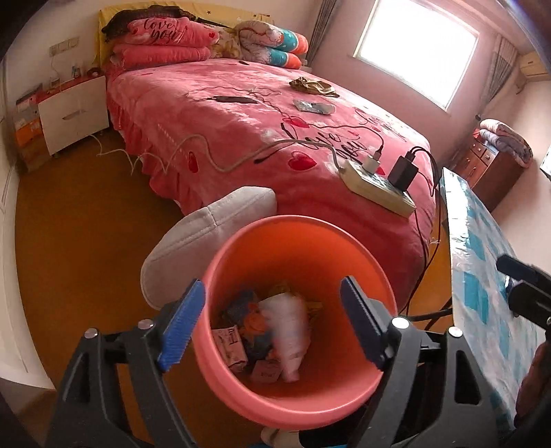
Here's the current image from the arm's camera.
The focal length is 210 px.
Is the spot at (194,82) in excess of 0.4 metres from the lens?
Yes
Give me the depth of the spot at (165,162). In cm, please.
It's 57.4 centimetres away.
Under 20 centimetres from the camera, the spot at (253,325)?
No
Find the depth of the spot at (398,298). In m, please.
Around 0.309 metres.
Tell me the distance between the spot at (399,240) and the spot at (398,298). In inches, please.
They're about 4.1 inches apart.
